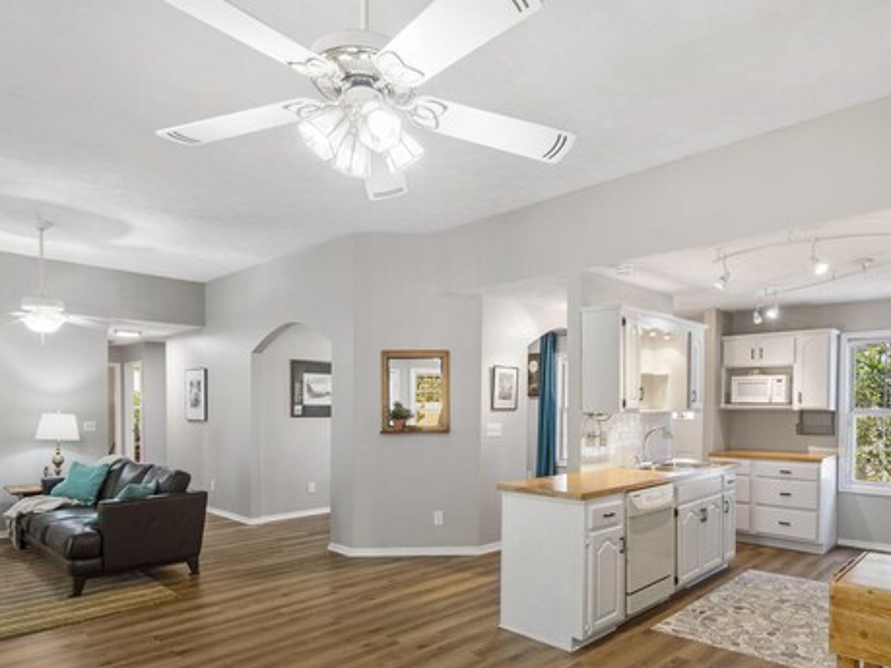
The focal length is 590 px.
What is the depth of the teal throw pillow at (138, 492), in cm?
449.6
